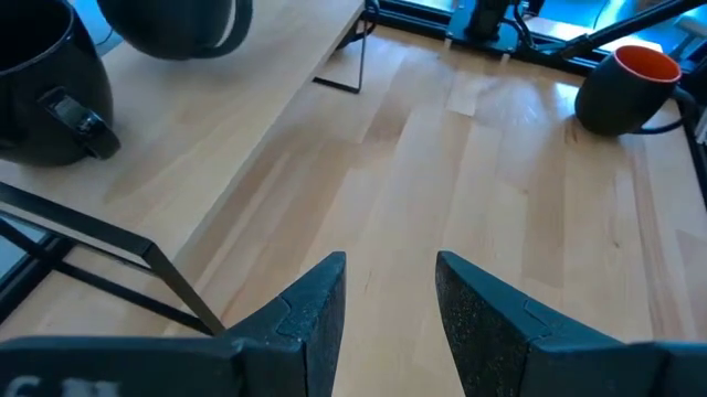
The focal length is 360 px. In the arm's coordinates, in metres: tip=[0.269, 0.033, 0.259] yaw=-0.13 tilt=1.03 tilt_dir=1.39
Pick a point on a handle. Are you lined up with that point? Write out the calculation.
Handle: at (94, 136)
Going straight down, the gripper lands: below the image
Error right in the image ≈ -0.174 m
Error up in the image ≈ 0.122 m
Image right, in the arm's axes = (cos(yaw), sin(yaw)) = (cos(-0.13), sin(-0.13)) = (0.992, -0.130)
Image up, in the arm's axes = (-sin(yaw), cos(yaw)) = (0.130, 0.992)
Move = error right × image right + error up × image up = -0.174 × (0.992, -0.130) + 0.122 × (0.130, 0.992) = (-0.157, 0.144) m
New position = tip + move = (0.269, 0.033) + (-0.157, 0.144) = (0.112, 0.177) m
Distance to move = √((-0.157)² + 0.144²) = 0.213 m
Lined up (within 0.02 m)? 0.213 ≥ 0.02, so no
